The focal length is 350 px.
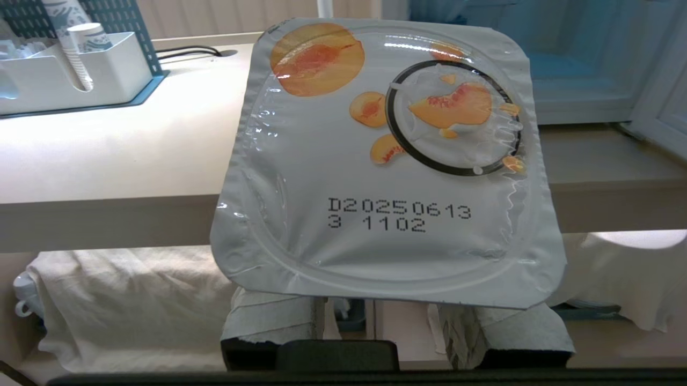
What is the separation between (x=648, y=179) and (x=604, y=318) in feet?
1.752

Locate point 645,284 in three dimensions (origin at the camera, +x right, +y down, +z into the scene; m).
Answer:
(0.600, 0.180, 0.694)

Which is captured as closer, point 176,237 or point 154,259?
point 176,237

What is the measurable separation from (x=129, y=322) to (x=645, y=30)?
1.079 metres

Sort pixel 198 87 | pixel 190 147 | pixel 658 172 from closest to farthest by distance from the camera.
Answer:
pixel 658 172 < pixel 190 147 < pixel 198 87

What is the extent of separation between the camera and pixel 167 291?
2.513 feet

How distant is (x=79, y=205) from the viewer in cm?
45.8

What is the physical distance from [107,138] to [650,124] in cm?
80.7

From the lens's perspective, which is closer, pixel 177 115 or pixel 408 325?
pixel 177 115

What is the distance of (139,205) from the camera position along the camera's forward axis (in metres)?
0.457

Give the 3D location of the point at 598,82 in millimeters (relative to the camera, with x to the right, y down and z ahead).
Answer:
(376, -166, 515)

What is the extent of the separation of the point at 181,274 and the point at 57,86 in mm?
436

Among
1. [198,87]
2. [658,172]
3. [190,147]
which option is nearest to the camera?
[658,172]

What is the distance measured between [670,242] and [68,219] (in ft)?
3.329

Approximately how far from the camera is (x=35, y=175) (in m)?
0.507

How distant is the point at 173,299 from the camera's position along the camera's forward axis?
2.523ft

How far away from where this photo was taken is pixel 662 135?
434 millimetres

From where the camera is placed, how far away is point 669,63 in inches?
16.34

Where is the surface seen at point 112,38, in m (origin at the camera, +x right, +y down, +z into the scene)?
(-0.470, -0.316, 0.705)

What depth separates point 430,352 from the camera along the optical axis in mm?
776

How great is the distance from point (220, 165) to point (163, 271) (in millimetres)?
406

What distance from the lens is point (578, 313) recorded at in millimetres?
790

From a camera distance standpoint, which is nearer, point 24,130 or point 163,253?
point 24,130
